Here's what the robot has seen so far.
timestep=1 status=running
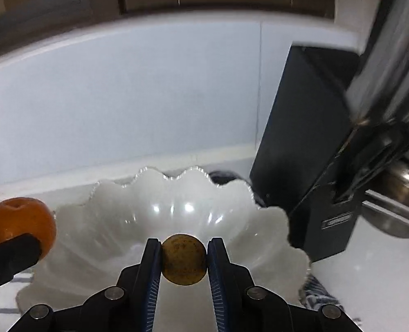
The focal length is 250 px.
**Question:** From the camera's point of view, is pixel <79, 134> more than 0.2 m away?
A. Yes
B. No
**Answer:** A

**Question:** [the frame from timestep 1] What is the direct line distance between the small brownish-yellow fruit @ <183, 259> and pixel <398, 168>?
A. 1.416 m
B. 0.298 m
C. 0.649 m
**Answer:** B

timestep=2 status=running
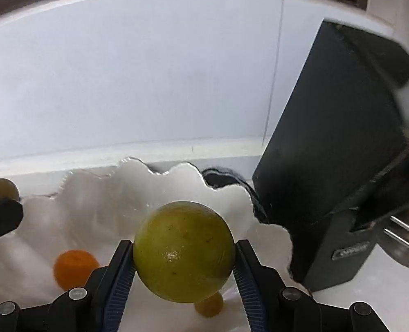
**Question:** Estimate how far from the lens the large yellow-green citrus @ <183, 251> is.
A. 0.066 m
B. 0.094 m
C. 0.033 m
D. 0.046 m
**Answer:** B

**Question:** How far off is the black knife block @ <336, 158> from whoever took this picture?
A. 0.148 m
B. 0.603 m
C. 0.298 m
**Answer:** A

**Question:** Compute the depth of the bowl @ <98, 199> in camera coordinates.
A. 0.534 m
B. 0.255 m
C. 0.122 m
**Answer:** B

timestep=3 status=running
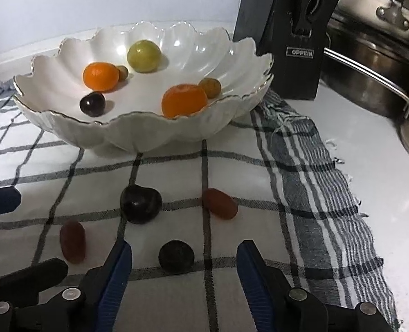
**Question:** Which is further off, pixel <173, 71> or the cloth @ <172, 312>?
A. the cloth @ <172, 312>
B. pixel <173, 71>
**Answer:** B

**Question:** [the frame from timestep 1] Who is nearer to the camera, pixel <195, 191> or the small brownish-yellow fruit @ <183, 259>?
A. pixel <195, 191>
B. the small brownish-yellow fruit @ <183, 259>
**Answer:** B

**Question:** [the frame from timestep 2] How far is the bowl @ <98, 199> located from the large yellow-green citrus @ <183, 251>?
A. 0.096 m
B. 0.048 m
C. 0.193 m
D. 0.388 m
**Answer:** C

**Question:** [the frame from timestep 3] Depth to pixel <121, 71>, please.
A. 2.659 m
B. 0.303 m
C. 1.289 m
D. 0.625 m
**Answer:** B

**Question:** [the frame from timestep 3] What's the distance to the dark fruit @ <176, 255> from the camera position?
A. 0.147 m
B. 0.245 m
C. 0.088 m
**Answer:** A

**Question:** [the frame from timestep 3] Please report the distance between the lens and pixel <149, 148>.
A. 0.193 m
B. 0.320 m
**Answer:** A

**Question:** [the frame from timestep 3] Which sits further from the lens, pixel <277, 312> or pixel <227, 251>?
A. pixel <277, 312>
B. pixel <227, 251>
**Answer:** B

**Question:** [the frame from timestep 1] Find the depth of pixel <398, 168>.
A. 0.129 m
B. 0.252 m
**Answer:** B

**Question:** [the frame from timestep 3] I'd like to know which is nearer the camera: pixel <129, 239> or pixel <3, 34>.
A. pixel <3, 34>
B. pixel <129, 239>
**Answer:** B

